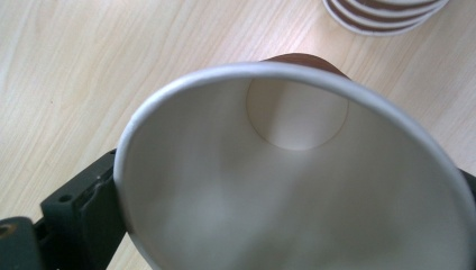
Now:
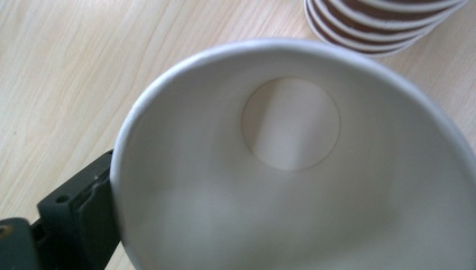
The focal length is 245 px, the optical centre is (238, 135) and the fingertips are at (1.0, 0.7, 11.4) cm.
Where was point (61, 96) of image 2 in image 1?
[92, 69]
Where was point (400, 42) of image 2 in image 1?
[410, 18]
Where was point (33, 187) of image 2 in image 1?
[67, 150]
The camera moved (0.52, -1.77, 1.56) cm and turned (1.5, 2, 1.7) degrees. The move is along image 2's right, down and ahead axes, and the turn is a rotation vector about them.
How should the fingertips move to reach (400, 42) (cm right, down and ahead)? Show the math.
Same point in image 1: (410, 18)
Lens distortion: small
Corrected for the turn = (410, 18) rotated by (-1.5, -2, -1.7) degrees = (392, 24)
Shift in y = 24 - 42 = -18 px
Pixels from centre = 24 - 135 = -111 px
Depth = (focal length * move down - pixels from centre * move ahead) / shift = (245 * (-1.77) - (-111) * 1.56) / (-18) = (-433.65 - (-173.16)) / (-18) = -260.49 / (-18) = 14.5 cm
Right of the camera = (x - centre x) * depth / focal length = (400 - 238) * 14.5 / 245 = 9.6 cm
Down from the camera = (y - centre y) * depth / focal length = (42 - 135) * 14.5 / 245 = -5.5 cm
Offset = (right, down, depth) - fingertips = (9.6, -5.5, 14.5) - (1.0, 0.7, 11.4) = (8.6, -6.2, 3.1) cm
Would closing now pinch that exact spot? no
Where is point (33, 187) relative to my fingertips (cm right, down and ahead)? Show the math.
Same point in image 1: (67, 150)
Lens distortion: small
Corrected for the turn = (67, 150) rotated by (-1.5, -2, -1.7) degrees = (54, 162)
Shift in y = 162 - 187 = -25 px
Pixels from centre = 162 - 135 = 27 px
Depth = (focal length * move down - pixels from centre * move ahead) / shift = (245 * (-1.77) - 27 * 1.56) / (-25) = (-433.65 - 42.12) / (-25) = -475.77 / (-25) = 19.0 cm
Right of the camera: about -16.1 cm
Down from the camera: about 4.1 cm
Offset = (right, down, depth) - fingertips = (-16.1, 4.1, 19.0) - (1.0, 0.7, 11.4) = (-17.1, 3.4, 7.6) cm
Would closing now pinch that exact spot? no
